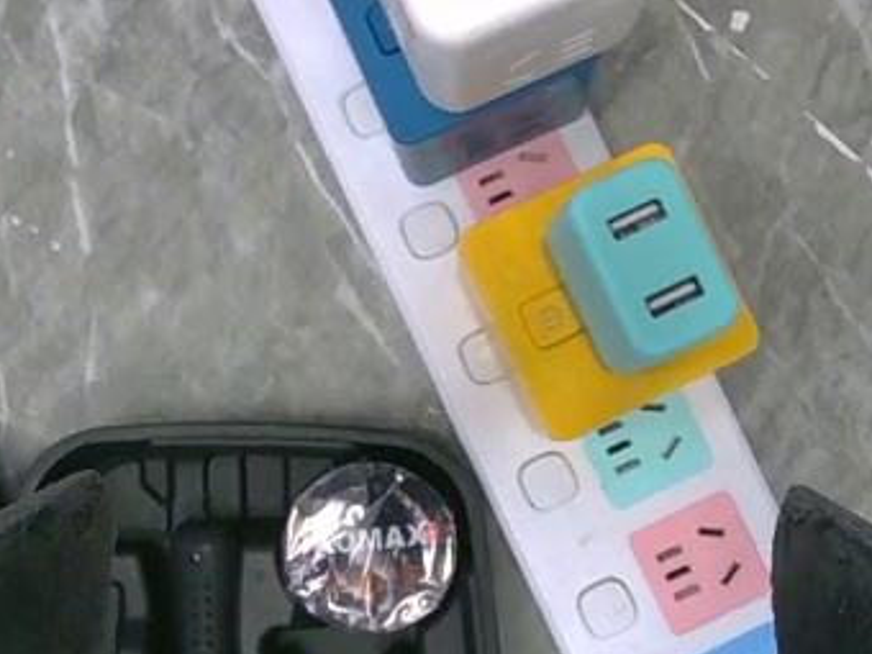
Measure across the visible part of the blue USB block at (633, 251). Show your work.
True span ≈ 4.0 cm
Edge pixels: (600, 181), (681, 353)
Span in the image = sqrt((681 - 600)^2 + (353 - 181)^2) = 190 px
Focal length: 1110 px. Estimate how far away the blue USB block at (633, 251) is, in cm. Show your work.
Distance = focal length * true span / span in the image = 1110 * 4.0 / 190 = 23.4 cm
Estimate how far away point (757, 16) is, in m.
0.37
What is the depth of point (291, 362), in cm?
36.6
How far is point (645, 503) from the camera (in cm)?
33.4
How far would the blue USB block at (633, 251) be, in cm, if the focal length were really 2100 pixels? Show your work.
Distance = focal length * true span / span in the image = 2100 * 4.0 / 190 = 44.2 cm
